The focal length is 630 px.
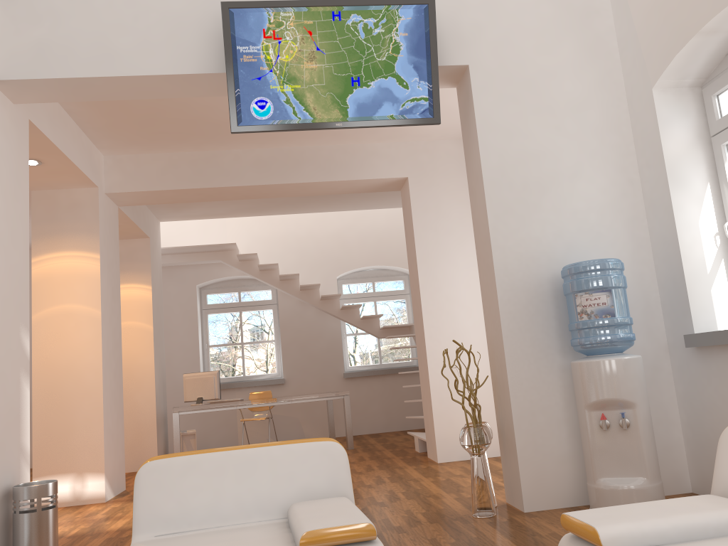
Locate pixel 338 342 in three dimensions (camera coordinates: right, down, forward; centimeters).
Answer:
(-41, 114, 1035)

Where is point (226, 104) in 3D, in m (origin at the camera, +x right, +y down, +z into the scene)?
(-1.21, -1.49, 5.56)

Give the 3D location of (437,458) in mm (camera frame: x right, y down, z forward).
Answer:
(738, 1857, 6321)

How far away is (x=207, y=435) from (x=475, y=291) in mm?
5408

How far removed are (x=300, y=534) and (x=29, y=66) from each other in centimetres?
352

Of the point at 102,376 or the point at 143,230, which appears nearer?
the point at 102,376

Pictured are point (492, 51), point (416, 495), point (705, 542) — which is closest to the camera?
point (705, 542)

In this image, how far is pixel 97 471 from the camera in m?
5.78

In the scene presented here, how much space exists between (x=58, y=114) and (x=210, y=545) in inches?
166

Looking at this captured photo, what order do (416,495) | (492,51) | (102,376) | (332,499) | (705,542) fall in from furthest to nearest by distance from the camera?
(102,376) → (416,495) → (492,51) → (332,499) → (705,542)

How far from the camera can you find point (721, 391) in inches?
146

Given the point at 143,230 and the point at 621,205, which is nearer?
the point at 621,205

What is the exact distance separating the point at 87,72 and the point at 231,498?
9.70 ft

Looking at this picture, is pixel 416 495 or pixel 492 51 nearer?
pixel 492 51

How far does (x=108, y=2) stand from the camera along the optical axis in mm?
4198

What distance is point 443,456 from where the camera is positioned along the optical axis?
633cm

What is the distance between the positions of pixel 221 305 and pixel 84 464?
496cm

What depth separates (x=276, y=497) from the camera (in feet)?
8.74

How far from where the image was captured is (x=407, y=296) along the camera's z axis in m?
10.9

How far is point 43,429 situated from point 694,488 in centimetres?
536

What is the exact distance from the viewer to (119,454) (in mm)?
6311

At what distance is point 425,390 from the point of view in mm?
6678

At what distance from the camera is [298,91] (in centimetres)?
410
